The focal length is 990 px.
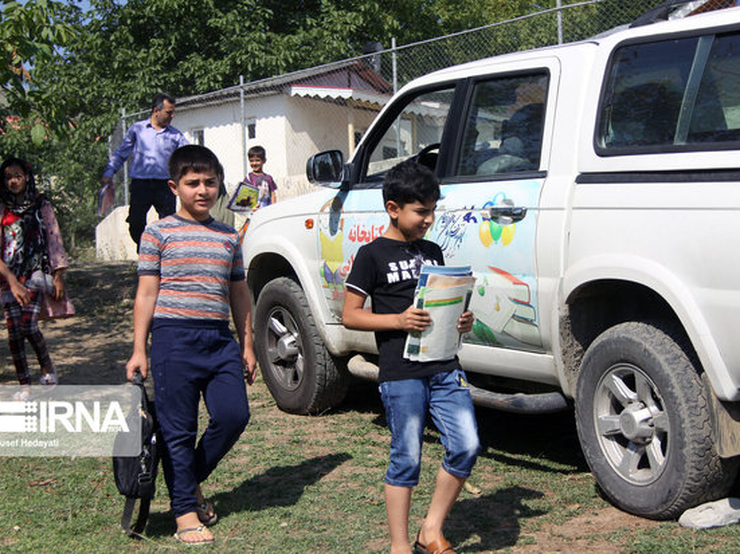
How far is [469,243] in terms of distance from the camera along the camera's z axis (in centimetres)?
509

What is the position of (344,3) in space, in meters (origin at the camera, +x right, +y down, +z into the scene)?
(-0.75, -8.11, 29.33)

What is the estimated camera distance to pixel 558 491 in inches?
191

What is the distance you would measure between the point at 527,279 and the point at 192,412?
170 cm

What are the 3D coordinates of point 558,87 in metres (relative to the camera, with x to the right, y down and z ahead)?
(0.93, -0.94, 4.89)

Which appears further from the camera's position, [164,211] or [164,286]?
[164,211]

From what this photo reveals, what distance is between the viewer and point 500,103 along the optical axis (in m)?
5.27

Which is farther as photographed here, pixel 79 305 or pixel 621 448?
pixel 79 305

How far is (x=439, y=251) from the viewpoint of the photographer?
403cm

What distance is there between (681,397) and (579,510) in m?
0.80

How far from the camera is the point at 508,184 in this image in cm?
497

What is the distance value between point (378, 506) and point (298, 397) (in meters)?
2.01

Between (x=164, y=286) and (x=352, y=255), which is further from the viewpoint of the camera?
(x=352, y=255)

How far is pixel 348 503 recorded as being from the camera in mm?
4799

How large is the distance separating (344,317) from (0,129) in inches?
284

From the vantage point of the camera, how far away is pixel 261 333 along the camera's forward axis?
6.99 meters

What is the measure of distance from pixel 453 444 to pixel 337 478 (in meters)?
1.61

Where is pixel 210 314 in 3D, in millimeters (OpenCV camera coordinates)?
(-713, 168, 4435)

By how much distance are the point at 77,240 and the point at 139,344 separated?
1596 inches

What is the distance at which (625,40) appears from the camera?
15.2ft

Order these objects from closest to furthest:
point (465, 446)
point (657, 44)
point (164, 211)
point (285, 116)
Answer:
point (465, 446), point (657, 44), point (164, 211), point (285, 116)

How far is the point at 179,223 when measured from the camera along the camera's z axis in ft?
14.6

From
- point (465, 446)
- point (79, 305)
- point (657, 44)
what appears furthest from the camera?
point (79, 305)
